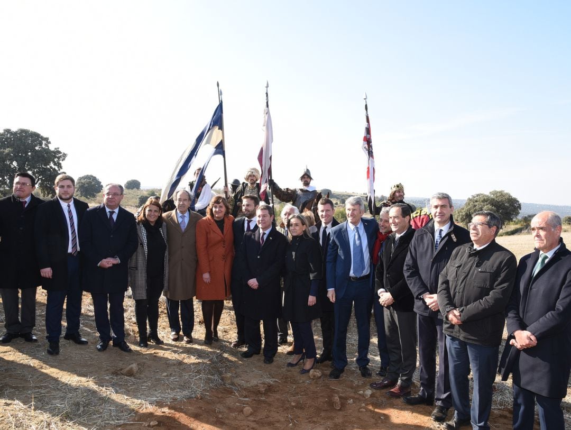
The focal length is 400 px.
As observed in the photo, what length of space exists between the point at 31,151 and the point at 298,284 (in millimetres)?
30084

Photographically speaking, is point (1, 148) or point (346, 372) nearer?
point (346, 372)

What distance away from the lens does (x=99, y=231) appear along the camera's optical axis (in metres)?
5.46

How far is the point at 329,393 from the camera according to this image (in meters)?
4.83

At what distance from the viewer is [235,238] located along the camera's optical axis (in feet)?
20.0

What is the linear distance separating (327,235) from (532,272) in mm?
2628

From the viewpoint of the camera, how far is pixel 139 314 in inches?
232

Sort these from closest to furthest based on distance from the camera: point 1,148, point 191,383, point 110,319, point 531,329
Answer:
point 531,329, point 191,383, point 110,319, point 1,148

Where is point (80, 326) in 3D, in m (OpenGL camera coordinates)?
(-3.45, -1.87, -6.79)

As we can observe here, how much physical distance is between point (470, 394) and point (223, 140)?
592cm

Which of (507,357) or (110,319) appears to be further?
(110,319)

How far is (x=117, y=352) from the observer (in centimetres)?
566

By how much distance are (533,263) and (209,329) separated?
4451 millimetres

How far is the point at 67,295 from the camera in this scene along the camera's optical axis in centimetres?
573

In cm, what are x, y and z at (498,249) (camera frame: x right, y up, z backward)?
(195, -32, -368)

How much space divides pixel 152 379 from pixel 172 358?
26.1 inches

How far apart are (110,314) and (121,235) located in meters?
1.16

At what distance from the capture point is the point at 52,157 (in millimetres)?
29172

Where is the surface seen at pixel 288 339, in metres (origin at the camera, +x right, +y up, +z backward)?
(0.06, -2.12, -6.88)

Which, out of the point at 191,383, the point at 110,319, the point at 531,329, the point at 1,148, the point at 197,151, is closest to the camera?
the point at 531,329

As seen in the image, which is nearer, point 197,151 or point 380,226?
point 380,226

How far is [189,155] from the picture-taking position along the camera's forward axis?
307 inches

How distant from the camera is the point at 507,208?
1597 inches
